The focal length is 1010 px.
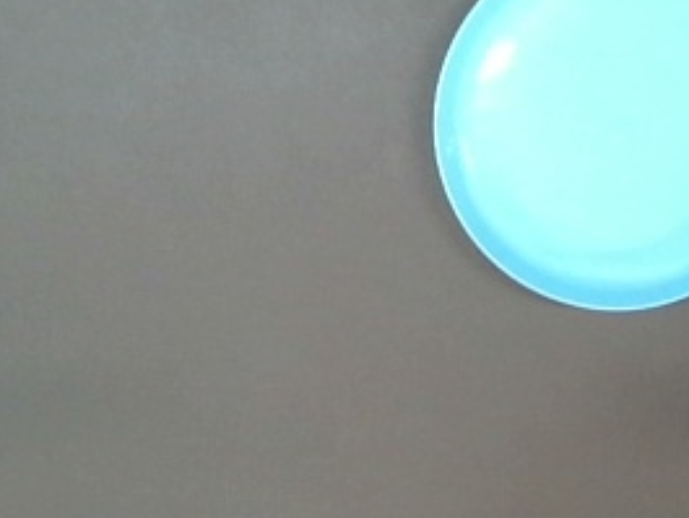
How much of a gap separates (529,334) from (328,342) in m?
0.110

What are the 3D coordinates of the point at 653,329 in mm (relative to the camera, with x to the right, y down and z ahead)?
(164, 37, 518)

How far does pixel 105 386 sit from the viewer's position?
0.600m

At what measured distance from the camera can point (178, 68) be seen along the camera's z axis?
1.840ft

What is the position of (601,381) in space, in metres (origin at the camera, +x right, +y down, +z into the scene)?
(0.139, 0.066, 0.529)

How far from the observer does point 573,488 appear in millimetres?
542

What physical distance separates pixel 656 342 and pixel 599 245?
6.1 centimetres

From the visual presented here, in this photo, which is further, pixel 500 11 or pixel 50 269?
pixel 50 269

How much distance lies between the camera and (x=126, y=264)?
0.585m

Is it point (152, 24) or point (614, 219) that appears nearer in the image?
point (614, 219)

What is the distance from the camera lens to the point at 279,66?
54.7 centimetres

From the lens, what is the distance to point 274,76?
549 mm

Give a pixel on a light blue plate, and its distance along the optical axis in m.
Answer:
(617, 121), 0.501 m

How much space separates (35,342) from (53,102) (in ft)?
0.439

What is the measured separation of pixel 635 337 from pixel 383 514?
17.5 centimetres

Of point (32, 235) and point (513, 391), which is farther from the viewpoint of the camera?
point (32, 235)

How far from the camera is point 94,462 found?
0.609 metres

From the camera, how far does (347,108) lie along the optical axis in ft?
1.776
